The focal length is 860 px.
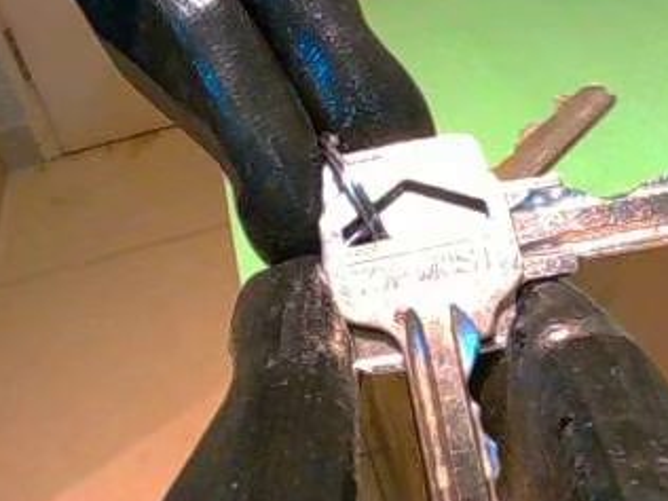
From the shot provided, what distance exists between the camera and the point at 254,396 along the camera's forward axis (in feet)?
0.255

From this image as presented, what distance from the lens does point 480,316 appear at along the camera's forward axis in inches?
3.52

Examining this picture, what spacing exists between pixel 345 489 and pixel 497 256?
1.35 inches

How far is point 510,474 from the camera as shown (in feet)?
0.267

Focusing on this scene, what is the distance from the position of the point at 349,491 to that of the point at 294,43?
60mm

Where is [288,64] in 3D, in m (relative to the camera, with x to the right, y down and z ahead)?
(-0.006, -0.023, 0.107)

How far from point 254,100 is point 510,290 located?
0.039 meters

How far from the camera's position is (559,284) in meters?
0.094

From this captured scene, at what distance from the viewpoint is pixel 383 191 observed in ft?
0.321

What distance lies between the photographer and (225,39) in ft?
0.355

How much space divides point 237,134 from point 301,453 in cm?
4.9

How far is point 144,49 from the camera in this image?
0.375 ft

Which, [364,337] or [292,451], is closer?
[292,451]

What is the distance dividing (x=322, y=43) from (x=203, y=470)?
6.0 centimetres

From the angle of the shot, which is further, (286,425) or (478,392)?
(478,392)

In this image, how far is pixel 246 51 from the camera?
0.108m

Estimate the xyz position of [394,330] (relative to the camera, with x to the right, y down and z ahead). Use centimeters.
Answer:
(0.6, 0.8, 9.0)

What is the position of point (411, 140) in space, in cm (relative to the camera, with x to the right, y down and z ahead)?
(0.9, -1.3, 10.4)

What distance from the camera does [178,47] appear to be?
0.360ft

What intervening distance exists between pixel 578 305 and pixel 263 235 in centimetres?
3.8

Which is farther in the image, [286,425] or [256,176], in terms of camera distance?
[256,176]
